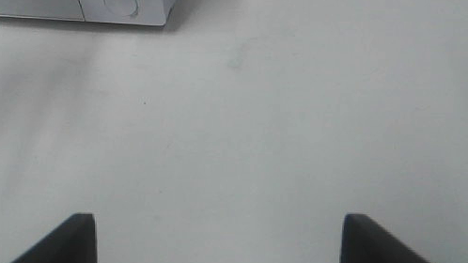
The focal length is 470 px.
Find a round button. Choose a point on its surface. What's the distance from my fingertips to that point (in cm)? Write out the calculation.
Where the fingertips would meet: at (220, 245), depth ≈ 12.0 cm
Round button: at (122, 5), depth ≈ 50.3 cm
Forward = object depth − fingertip depth = 50.3 − 12.0 = 38.3 cm
Right of the fingertips ≈ -10.4 cm
Down from the fingertips ≈ -15.8 cm
Total distance = √(forward² + right² + down²) = √(38.3² + (-10.4)² + (-15.8)²) = 42.7 cm
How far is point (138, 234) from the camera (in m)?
0.38
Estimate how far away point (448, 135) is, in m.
0.44
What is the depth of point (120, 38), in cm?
53.2
